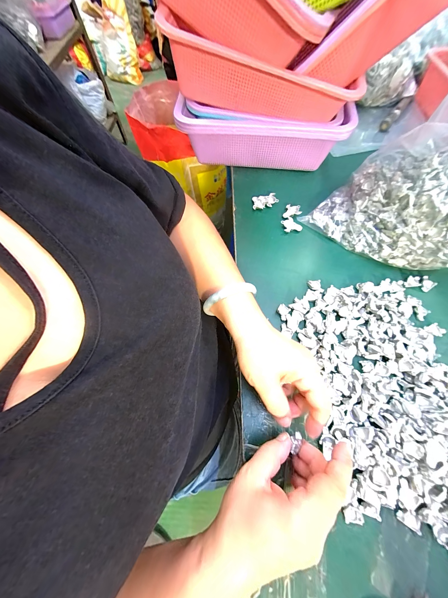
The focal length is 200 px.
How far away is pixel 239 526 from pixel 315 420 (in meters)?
0.102

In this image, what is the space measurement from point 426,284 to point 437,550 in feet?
0.988

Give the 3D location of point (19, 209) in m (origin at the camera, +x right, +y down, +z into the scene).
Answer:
(-0.110, -0.048, 0.108)

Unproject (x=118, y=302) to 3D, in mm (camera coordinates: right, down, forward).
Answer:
(-72, 3, 136)

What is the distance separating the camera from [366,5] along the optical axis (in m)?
0.235

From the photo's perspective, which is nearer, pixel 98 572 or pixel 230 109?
pixel 98 572

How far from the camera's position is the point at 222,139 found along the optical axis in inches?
13.62

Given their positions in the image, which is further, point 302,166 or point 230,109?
point 302,166

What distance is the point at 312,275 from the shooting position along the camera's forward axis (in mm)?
311

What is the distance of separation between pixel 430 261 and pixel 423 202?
0.088 metres

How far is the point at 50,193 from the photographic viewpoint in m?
0.117

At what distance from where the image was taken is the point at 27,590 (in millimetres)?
92

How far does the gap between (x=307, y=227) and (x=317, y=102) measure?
0.579ft

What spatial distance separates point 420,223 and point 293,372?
10.25 inches

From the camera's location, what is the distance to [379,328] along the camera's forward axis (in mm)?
266

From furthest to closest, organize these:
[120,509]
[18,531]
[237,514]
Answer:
[237,514]
[120,509]
[18,531]

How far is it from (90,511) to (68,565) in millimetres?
21

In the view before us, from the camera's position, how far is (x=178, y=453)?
16.2 cm

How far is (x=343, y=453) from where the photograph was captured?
171mm

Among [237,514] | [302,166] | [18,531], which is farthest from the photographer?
[302,166]

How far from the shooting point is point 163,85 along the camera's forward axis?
71.8 cm

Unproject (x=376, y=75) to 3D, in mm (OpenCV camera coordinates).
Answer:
(332, -484, 438)

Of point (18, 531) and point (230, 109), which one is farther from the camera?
point (230, 109)
